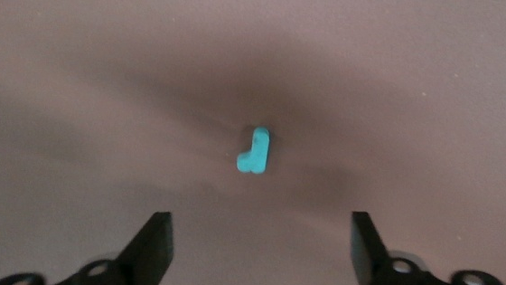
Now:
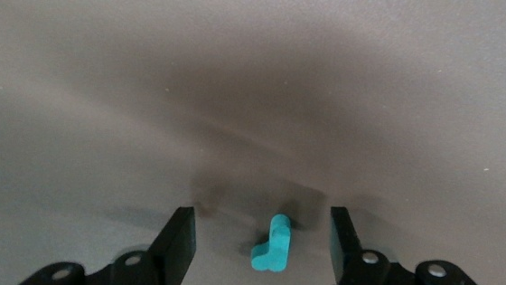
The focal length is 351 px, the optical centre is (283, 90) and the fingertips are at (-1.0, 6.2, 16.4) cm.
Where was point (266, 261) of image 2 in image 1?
[248, 164]
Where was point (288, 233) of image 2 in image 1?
[267, 141]
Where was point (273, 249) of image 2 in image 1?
[254, 153]
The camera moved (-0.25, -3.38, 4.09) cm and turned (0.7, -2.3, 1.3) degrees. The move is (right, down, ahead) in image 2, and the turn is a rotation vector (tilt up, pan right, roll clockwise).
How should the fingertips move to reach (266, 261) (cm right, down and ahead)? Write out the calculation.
In image 1: (248, 164)
Lens distortion: small
With the camera's turn undone = (248, 164) rotated by (-0.7, 2.3, -1.3) degrees = (264, 169)
Parallax in y = 169 - 261 = -92 px
Pixels from centre = 169 - 90 = 79 px
Depth = (focal length * move down - pixels from centre * move ahead) / parallax = (351 * (-3.38) - 79 * 4.09) / (-92) = (-1186.38 - 323.11) / (-92) = -1509.49 / (-92) = 16.4 cm
Right of the camera = (x - centre x) * depth / focal length = (266 - 283) * 16.4 / 351 = -0.8 cm
Down from the camera = (y - centre y) * depth / focal length = (261 - 90) * 16.4 / 351 = 8.0 cm
From the fingertips = (right, down, depth) - fingertips = (-0.8, 8.0, 16.4) - (-1.0, 6.2, 16.4) = (0.2, 1.8, 0.0) cm
If I closed now, would that point be between the fingertips? no
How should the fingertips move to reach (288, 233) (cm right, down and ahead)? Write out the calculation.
In image 1: (267, 141)
Lens distortion: small
With the camera's turn undone = (267, 141) rotated by (-0.7, 2.3, -1.3) degrees = (282, 146)
Parallax in y = 146 - 233 = -87 px
Pixels from centre = 146 - 90 = 56 px
Depth = (focal length * move down - pixels from centre * move ahead) / parallax = (351 * (-3.38) - 56 * 4.09) / (-87) = (-1186.38 - 229.04) / (-87) = -1415.42 / (-87) = 16.3 cm
Right of the camera = (x - centre x) * depth / focal length = (288 - 283) * 16.3 / 351 = 0.2 cm
Down from the camera = (y - centre y) * depth / focal length = (233 - 90) * 16.3 / 351 = 6.6 cm
From the fingertips = (right, down, depth) - fingertips = (0.2, 6.6, 16.3) - (-1.0, 6.2, 16.4) = (1.2, 0.4, -0.1) cm
If I closed now, would that point be between the fingertips? yes
